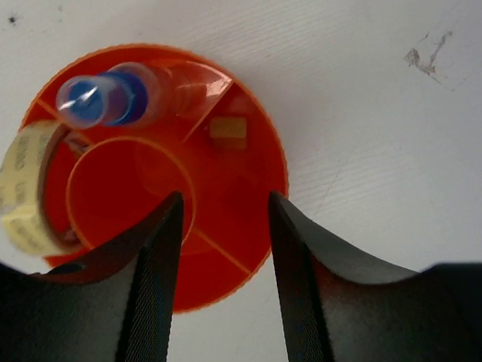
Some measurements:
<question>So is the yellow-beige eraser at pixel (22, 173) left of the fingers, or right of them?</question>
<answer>left</answer>
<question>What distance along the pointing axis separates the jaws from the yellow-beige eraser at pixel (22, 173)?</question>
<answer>about 0.012 metres</answer>
